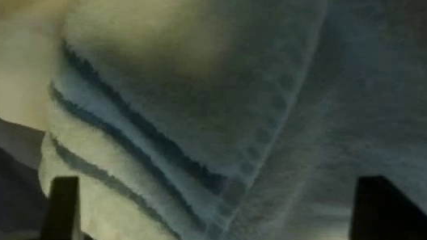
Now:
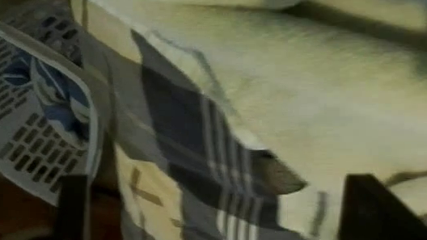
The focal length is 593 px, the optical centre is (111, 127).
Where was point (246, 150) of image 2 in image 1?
out of view
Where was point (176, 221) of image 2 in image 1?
out of view
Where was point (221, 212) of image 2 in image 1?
out of view
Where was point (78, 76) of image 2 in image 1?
out of view
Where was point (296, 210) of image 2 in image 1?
out of view
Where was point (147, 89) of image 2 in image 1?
out of view
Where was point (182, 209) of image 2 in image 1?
out of view
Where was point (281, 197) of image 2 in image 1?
out of view
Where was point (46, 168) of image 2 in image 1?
out of view
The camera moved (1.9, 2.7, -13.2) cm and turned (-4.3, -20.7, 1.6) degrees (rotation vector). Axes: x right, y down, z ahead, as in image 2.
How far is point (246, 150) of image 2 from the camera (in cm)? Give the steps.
Same point in image 1: out of view, so can't triangulate
Estimated depth ≈ 43.9 cm
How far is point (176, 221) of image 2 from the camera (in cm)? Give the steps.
Same point in image 1: out of view, so can't triangulate
Estimated depth ≈ 60.9 cm
